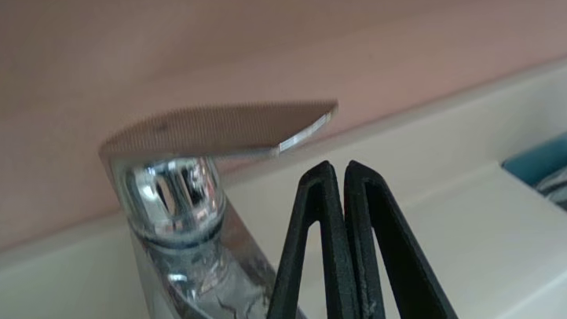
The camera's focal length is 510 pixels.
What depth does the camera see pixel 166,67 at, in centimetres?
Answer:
26.2 centimetres.
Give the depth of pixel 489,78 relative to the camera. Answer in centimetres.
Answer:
41.0 centimetres.
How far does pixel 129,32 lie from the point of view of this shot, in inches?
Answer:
9.6 inches.
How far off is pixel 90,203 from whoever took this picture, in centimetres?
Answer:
27.8 centimetres.
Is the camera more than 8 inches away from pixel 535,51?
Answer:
Yes.
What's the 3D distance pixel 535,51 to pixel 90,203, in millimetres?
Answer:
366 millimetres.
